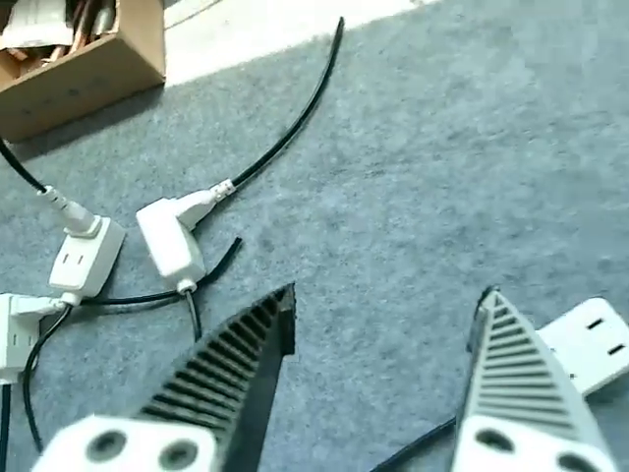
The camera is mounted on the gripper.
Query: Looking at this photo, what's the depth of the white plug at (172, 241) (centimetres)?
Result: Around 25.0 cm.
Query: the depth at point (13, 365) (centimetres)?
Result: Around 27.7 cm.
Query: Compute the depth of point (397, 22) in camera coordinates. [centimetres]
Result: Around 26.9 cm.
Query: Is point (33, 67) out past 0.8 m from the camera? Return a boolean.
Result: False
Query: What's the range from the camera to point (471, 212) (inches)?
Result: Around 8.9 in.
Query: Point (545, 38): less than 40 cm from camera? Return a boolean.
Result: True
